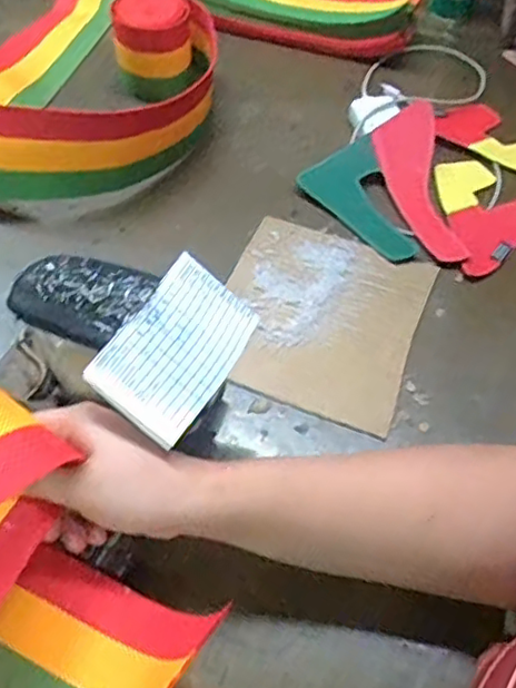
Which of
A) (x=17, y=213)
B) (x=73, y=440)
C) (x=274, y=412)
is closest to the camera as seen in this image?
(x=73, y=440)

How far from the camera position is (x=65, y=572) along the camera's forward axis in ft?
1.289

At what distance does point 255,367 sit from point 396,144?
278 mm

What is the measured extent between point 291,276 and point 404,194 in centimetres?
14.7

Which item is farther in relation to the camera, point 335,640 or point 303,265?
point 303,265

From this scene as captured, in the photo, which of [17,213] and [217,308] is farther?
[17,213]

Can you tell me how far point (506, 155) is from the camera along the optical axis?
0.670 meters

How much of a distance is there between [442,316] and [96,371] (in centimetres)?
29.5

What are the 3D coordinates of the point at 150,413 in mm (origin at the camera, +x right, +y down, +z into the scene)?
(-58, 37, 371)

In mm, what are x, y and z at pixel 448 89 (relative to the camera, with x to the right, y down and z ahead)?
(222, -296, 779)

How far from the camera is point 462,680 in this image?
388mm

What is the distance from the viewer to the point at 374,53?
723 mm

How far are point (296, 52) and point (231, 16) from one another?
0.088 metres

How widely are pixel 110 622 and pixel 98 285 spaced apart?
183 millimetres

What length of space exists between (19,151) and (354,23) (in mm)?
409

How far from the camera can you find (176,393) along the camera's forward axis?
374 mm

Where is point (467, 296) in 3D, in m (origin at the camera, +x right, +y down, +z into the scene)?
(0.173, -0.039, 0.559)

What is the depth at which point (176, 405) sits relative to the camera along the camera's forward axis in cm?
37.3

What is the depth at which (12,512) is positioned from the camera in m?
0.375

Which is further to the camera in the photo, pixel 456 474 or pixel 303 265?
pixel 303 265

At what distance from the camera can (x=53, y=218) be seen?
595 millimetres

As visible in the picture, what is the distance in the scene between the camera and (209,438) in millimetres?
479

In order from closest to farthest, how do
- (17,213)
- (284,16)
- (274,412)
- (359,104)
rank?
(274,412) → (17,213) → (359,104) → (284,16)
